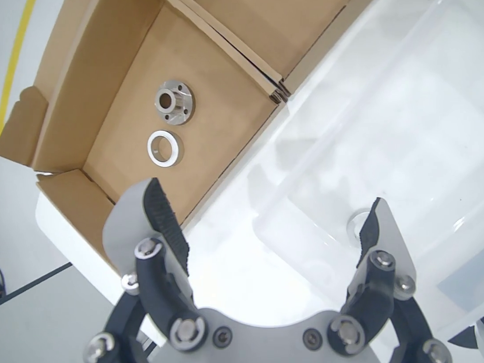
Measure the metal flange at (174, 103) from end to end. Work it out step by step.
Actual size ≈ 5.6 cm
Opposite edges: (174, 80), (174, 125)
Size in pixels = 125 − 80 = 45 px
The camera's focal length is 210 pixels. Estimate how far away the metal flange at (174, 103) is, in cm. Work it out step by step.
Depth = focal length × actual size / size in pixels = 210 × 5.6 / 45 = 26.1 cm
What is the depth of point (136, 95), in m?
0.290
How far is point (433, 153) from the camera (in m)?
0.219
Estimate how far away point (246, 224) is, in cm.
29.3
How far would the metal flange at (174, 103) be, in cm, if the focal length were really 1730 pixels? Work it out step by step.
Depth = focal length × actual size / size in pixels = 1730 × 5.6 / 45 = 215.3 cm
